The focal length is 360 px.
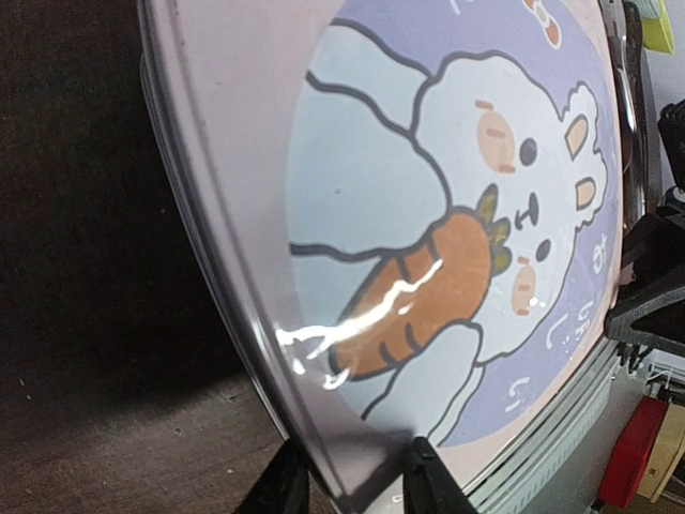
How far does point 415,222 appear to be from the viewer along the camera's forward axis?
7.6 cm

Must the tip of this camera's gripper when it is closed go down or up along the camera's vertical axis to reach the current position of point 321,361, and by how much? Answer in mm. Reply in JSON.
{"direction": "up", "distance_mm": 34}

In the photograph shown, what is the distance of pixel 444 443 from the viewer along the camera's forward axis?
0.100 meters

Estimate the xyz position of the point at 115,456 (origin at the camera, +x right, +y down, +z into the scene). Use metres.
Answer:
(-0.088, 0.070, 0.101)

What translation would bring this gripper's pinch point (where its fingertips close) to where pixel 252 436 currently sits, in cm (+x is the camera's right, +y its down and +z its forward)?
(-4.1, 1.5, 3.7)

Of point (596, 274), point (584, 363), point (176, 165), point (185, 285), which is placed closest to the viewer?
point (176, 165)

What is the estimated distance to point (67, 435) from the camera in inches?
3.60

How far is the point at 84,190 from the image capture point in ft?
0.290

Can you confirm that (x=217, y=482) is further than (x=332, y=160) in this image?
Yes

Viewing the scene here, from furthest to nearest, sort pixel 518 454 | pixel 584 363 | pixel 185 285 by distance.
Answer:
pixel 584 363
pixel 518 454
pixel 185 285

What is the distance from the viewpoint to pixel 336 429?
3.04 inches

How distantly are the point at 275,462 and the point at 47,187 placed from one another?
0.104 metres

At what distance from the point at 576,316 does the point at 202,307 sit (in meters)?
0.146

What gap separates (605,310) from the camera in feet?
0.493

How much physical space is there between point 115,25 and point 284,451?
0.139 m

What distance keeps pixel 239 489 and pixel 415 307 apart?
4.63 inches

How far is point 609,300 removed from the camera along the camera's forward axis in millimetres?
151

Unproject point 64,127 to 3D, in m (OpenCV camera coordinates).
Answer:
(-0.089, -0.043, 0.081)

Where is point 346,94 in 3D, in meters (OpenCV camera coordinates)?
(-0.001, -0.033, 0.063)

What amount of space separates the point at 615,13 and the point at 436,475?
0.363 m

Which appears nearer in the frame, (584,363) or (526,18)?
(526,18)

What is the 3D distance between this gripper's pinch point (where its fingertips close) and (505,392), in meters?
0.056

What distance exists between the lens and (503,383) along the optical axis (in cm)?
11.0

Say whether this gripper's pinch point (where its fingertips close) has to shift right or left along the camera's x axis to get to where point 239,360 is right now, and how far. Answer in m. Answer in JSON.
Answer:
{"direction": "left", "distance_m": 0.042}

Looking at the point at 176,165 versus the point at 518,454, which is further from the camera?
the point at 518,454

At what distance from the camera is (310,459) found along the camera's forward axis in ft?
0.252

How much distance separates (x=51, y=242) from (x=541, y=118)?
6.11 inches
